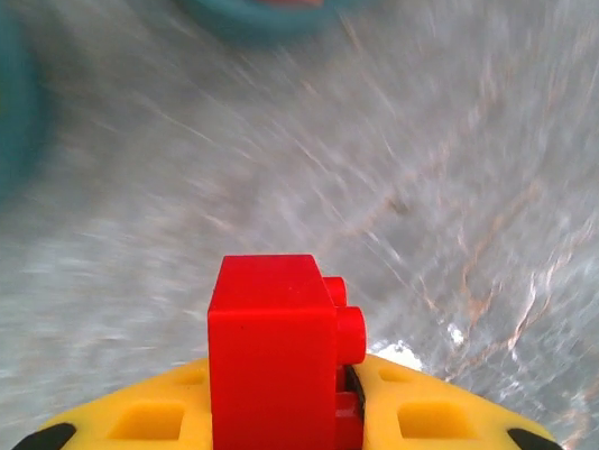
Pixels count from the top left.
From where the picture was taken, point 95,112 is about 0.190 m away.
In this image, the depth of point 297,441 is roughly 0.066 m.
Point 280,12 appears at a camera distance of 0.192 m.
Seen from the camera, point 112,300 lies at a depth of 0.196 m.
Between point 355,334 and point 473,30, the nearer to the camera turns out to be point 355,334.
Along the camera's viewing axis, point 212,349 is 0.065 m out.
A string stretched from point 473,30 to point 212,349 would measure 0.214 m.
